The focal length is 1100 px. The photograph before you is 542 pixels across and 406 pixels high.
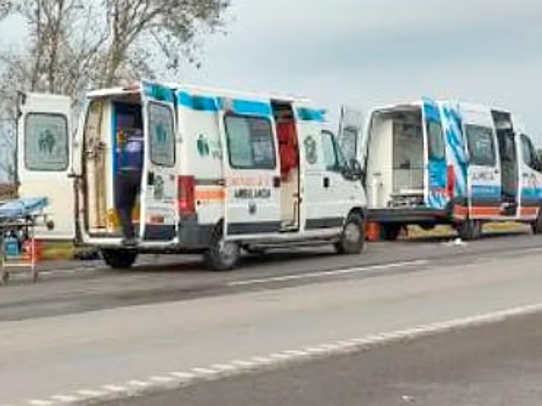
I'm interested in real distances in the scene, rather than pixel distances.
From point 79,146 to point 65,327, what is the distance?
6.49 meters

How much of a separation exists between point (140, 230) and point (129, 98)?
1.99m

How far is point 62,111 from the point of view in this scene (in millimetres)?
16475

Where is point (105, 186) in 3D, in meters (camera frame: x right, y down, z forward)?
(-2.44, -0.25, 16.21)

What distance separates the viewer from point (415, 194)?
78.5 feet

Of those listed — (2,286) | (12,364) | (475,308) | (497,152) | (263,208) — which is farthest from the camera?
(497,152)

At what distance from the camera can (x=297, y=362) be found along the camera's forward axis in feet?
27.1

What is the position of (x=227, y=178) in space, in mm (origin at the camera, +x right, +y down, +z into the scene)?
(-658, -361, 16482)

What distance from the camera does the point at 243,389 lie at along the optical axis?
23.8ft

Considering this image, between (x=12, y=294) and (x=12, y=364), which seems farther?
(x=12, y=294)

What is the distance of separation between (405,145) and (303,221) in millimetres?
6706

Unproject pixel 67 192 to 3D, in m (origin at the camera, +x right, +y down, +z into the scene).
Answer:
(-3.01, -0.16, 16.24)

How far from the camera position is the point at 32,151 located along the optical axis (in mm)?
16392

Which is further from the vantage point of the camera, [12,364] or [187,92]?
[187,92]

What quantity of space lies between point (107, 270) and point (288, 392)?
998 cm

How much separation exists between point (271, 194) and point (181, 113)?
2.44 metres

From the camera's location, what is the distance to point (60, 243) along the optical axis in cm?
1663

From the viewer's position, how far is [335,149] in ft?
62.4

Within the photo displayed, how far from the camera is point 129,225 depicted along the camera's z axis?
16048 millimetres

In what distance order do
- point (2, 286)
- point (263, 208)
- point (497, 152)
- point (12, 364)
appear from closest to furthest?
point (12, 364)
point (2, 286)
point (263, 208)
point (497, 152)

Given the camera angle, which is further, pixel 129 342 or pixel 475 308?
pixel 475 308

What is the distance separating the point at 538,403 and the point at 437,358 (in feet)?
5.33

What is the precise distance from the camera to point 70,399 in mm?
6851
